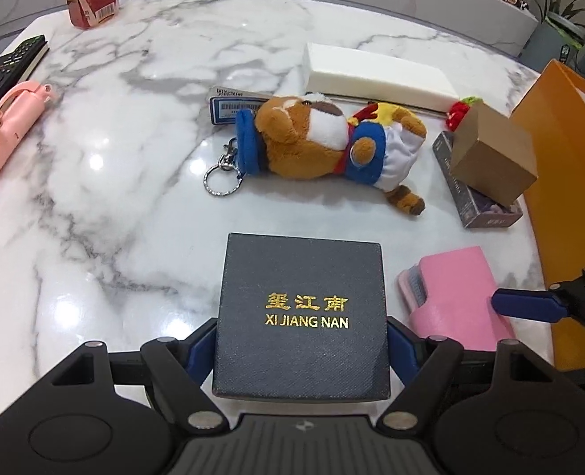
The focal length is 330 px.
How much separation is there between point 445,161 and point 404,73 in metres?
0.105

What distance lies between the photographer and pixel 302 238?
5.89 inches

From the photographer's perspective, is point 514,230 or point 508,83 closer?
point 514,230

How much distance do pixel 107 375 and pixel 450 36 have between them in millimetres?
613

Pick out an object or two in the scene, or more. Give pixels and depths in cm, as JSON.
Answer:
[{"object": "dark square box", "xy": [303, 316], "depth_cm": 13.3}, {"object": "plush dog", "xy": [325, 143], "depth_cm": 19.9}]

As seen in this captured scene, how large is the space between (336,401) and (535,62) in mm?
2053

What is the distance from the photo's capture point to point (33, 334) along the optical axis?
166 millimetres

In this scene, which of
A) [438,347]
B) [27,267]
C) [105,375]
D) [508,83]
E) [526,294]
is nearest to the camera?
[105,375]

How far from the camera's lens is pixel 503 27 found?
1.301 meters

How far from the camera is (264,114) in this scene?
195 millimetres

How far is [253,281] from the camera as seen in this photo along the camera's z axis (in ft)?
0.457

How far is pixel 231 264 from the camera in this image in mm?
142

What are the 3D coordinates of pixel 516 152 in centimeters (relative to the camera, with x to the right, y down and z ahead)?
(16.7, -6.5, 20.2)

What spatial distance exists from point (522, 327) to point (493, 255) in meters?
0.066

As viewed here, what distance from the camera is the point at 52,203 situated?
21.1 centimetres

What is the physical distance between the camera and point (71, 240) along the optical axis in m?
0.201

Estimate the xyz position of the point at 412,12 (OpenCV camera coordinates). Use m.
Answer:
(0.613, -1.182, 1.361)

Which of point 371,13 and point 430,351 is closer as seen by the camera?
point 430,351
